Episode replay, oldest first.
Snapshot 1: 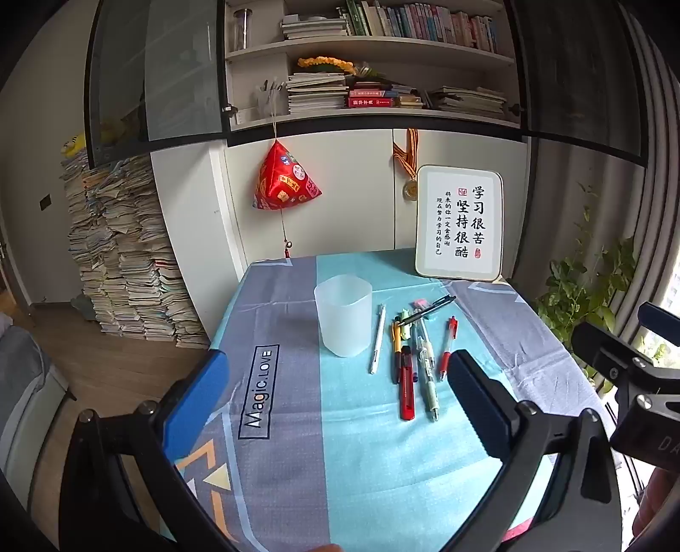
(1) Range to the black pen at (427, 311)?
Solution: Approx. 40.6 cm
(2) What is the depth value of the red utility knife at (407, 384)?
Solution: Approx. 30.4 cm
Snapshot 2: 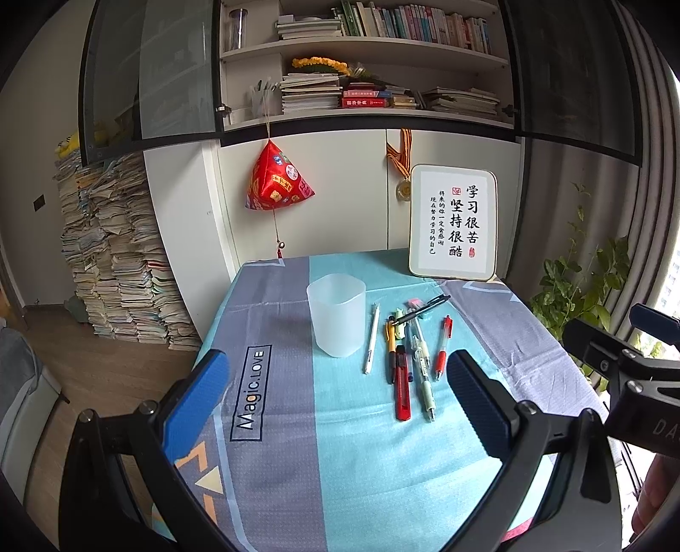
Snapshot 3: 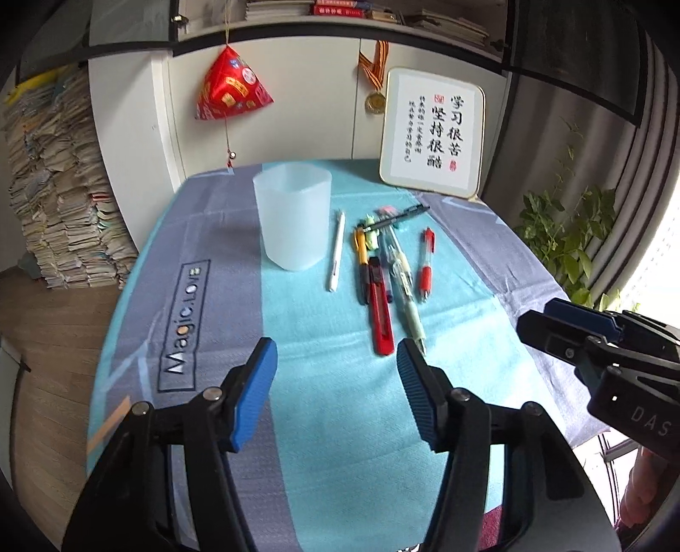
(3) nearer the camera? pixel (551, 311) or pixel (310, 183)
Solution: Pixel (551, 311)
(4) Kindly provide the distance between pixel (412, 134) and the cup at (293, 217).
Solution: Approx. 31.3 cm
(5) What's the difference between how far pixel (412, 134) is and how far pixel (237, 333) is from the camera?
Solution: Approx. 18.8 cm
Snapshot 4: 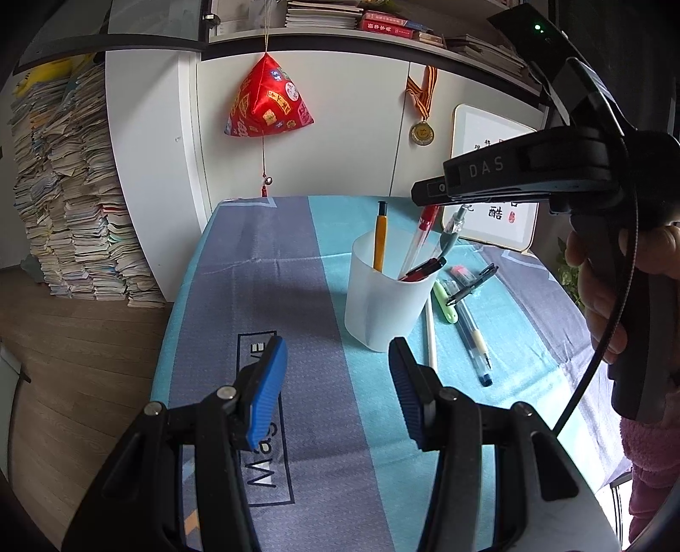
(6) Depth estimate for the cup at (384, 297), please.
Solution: Approx. 19.3 cm
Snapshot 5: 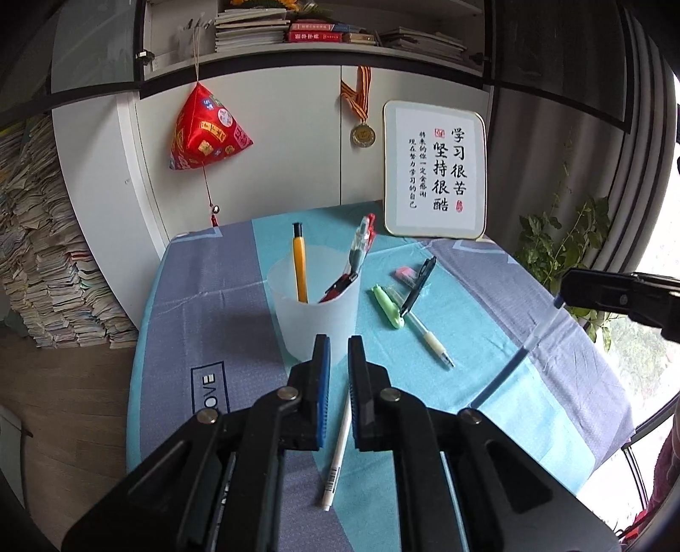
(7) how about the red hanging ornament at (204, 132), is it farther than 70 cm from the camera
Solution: No
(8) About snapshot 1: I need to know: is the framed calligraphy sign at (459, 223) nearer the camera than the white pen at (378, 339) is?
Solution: No
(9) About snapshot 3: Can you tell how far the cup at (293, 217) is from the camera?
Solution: Approx. 23.3 cm
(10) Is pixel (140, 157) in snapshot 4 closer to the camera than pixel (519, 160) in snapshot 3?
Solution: Yes
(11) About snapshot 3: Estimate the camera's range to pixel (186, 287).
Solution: Approx. 25.0 cm
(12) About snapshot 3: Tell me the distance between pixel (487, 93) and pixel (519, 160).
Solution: Approx. 26.3 cm
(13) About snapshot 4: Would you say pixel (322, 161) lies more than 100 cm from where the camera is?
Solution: No
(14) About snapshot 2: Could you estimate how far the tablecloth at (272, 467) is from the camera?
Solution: Approx. 21.2 cm
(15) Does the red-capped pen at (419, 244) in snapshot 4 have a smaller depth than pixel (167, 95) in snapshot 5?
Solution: Yes
